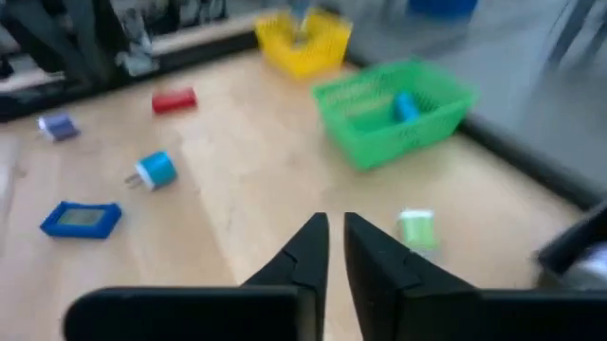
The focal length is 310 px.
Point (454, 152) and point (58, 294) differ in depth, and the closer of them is point (58, 294).
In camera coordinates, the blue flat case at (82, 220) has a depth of 30.0 cm.
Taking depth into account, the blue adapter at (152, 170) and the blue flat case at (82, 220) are 7.9 cm apart.
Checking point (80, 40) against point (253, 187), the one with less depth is point (80, 40).
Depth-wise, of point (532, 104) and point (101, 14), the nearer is point (101, 14).
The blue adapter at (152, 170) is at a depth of 32.6 cm.
